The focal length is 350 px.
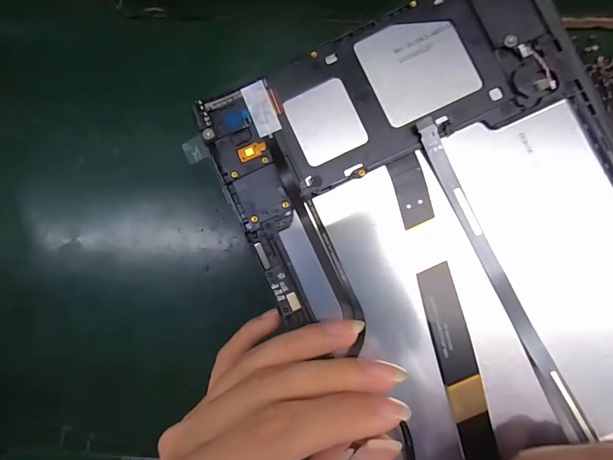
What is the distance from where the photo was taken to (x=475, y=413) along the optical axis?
14.3cm

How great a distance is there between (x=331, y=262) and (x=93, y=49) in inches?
15.31

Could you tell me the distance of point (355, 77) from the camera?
15.9cm

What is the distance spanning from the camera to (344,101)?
15.8cm

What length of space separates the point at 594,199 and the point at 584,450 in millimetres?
102

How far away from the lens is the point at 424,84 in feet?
0.52

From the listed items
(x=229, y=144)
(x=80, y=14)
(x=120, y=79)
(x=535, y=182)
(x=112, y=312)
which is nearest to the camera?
(x=229, y=144)

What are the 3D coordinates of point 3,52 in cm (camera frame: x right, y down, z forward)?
(-28.3, -16.5, 31.1)

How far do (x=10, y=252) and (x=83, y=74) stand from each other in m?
0.20

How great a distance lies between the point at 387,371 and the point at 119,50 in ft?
1.43

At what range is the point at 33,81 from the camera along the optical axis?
1.095 feet

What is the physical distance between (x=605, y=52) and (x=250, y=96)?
0.31m

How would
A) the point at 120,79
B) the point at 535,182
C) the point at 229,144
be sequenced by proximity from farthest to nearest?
1. the point at 120,79
2. the point at 535,182
3. the point at 229,144

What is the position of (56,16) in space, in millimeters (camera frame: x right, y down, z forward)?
(-251, -212, 341)

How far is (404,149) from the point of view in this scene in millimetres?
156

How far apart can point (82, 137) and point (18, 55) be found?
0.293ft

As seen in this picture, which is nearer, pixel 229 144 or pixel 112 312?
pixel 229 144

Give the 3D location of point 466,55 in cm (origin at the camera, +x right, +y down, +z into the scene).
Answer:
(6.6, -7.2, 16.1)

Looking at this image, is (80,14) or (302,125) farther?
(80,14)

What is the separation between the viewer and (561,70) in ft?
0.52

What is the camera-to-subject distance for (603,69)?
0.31 metres

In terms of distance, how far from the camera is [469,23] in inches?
6.34

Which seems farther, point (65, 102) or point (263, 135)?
point (65, 102)
